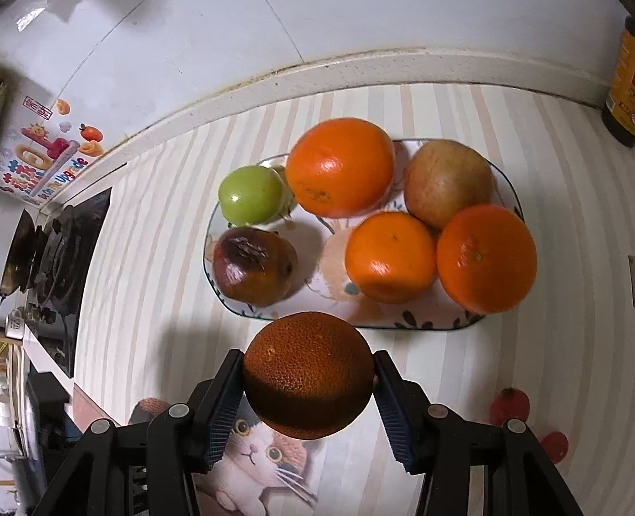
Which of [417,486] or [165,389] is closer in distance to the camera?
[417,486]

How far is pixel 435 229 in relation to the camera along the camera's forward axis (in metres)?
0.179

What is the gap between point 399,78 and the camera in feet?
0.912

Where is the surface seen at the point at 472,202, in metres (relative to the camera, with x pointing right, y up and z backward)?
(0.098, 0.037, -0.157)

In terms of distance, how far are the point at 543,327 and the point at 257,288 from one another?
22.1 cm

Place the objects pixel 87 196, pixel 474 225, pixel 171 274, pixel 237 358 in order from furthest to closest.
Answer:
pixel 87 196 → pixel 171 274 → pixel 474 225 → pixel 237 358

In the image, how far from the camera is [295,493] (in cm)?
18.0

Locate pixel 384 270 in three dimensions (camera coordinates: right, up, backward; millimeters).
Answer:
(41, -7, -168)

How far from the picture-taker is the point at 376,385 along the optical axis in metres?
0.097

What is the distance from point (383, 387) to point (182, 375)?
0.826 ft

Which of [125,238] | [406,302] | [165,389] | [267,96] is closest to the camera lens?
[406,302]

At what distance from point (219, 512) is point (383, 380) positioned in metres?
0.273

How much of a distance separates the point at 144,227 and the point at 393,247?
0.367 metres

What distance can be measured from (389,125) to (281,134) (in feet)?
0.423

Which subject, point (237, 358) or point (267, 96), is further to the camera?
point (267, 96)

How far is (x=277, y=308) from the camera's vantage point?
0.224 m

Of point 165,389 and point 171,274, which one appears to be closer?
point 165,389

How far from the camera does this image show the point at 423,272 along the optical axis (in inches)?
6.48

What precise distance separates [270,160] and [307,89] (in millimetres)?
134

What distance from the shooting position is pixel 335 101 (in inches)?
12.06

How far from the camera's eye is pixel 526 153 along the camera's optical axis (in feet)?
0.675

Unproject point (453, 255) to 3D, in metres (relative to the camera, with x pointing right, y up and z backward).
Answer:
(0.076, 0.003, -0.145)

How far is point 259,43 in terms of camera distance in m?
0.261
